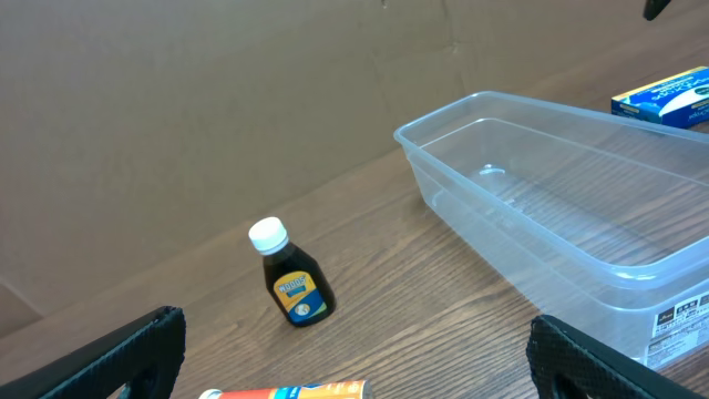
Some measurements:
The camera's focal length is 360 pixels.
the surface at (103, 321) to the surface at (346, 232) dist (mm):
369
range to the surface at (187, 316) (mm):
440
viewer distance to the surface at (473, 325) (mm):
285
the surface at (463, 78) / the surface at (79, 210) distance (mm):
651
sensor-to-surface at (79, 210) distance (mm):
531
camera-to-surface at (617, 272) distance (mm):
172
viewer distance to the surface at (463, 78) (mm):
629
